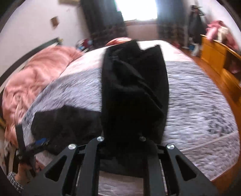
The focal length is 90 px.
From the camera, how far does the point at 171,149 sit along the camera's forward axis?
2.45 inches

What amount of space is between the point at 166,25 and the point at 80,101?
304.8cm

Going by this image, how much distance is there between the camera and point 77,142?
288 millimetres

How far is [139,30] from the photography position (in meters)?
2.199

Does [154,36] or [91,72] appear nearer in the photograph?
[91,72]

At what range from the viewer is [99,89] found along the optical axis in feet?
1.618

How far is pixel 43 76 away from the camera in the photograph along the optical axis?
0.622 m

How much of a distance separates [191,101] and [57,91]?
82.8 cm

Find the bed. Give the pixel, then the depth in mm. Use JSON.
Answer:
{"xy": [196, 105], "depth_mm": 301}

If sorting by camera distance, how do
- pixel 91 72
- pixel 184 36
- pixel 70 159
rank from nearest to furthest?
pixel 70 159 → pixel 91 72 → pixel 184 36

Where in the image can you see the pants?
(134, 93)

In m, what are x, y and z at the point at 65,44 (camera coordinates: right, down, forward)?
(-1.311, -1.278, 1.625)

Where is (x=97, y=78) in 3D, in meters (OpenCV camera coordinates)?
(-0.153, -0.133, 0.582)

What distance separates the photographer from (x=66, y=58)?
1.022 metres

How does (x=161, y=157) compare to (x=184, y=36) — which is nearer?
(x=161, y=157)

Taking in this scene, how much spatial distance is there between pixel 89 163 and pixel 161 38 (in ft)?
10.309

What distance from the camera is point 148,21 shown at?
1.948 metres

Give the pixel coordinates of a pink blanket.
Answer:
[39,72]

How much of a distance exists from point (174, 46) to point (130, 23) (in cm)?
150.8

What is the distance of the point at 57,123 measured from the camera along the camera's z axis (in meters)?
0.345
